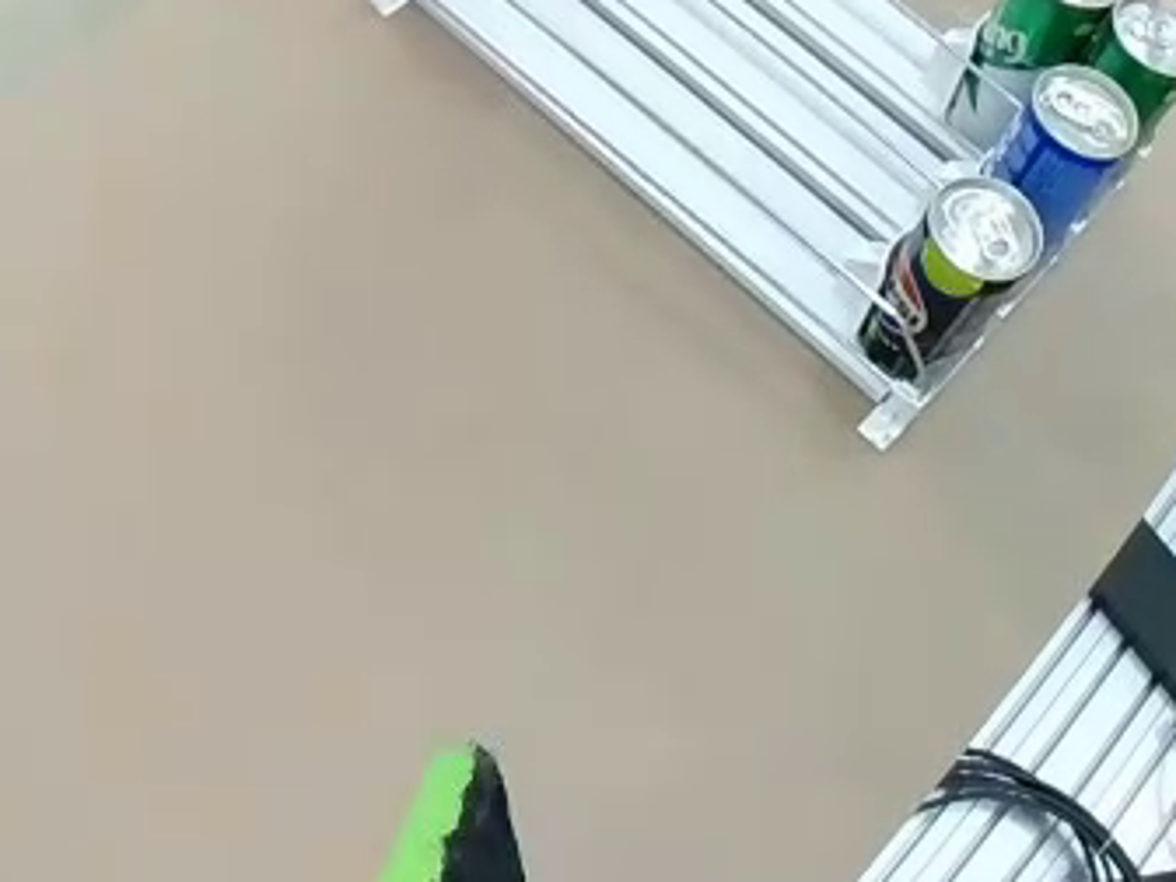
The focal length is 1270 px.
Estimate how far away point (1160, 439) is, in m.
0.66
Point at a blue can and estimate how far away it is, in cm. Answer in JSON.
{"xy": [1076, 131], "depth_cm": 54.0}
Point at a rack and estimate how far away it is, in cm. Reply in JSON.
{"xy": [677, 26], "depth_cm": 69.0}
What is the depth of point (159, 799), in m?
0.49
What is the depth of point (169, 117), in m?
0.61
